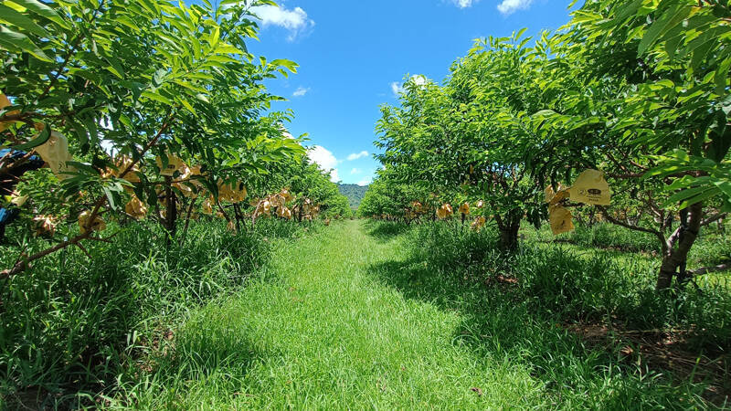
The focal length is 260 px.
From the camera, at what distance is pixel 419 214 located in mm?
14789

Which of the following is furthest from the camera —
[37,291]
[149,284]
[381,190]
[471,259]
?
[381,190]

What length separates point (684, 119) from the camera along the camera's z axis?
61.3 inches

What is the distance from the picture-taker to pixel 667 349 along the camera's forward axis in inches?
93.0

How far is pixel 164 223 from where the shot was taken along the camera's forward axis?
144 inches

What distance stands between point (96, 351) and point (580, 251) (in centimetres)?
1245

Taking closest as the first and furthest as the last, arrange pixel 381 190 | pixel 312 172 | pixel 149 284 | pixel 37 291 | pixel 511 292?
pixel 37 291 < pixel 149 284 < pixel 511 292 < pixel 312 172 < pixel 381 190

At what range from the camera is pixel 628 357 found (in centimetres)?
228

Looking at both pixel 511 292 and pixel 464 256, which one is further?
pixel 464 256

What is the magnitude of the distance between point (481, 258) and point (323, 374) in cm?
395

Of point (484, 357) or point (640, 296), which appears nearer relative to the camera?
point (484, 357)

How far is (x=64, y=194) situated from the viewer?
123cm

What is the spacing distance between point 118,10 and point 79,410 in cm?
235

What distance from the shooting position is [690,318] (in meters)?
2.50

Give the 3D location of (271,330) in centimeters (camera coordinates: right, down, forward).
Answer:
(-99, 131, 270)

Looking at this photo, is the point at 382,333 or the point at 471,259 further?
the point at 471,259

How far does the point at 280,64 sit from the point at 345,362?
244 centimetres

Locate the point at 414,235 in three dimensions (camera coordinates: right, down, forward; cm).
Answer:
(175, 106, 918)

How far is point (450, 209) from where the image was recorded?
660cm

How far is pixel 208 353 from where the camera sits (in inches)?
87.7

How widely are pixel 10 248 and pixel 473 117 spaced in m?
5.94

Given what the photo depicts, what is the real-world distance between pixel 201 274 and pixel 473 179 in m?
4.58

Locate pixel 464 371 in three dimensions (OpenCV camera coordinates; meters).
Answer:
(0.85, 1.43, 2.21)
